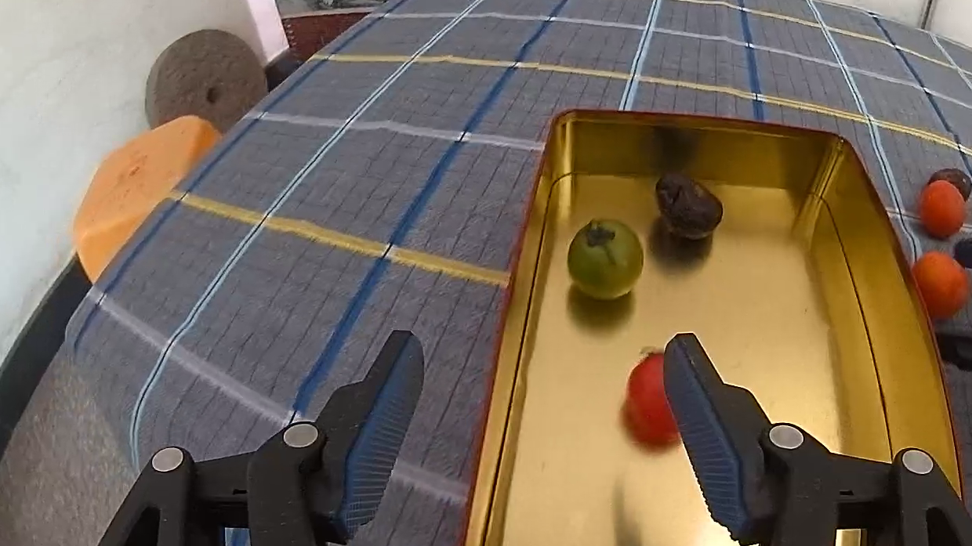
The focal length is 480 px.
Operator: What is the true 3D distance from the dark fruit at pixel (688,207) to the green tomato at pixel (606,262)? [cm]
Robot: Somewhere around 5.7 cm.
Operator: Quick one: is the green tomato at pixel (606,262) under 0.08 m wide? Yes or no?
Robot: Yes.
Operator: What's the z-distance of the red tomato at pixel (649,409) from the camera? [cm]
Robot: I'd say 16.5 cm.
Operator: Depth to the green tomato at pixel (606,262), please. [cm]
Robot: That's 20.6 cm.
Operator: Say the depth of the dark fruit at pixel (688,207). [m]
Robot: Estimated at 0.232 m.
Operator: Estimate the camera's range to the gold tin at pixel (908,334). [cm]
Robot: Looks like 16.1 cm.
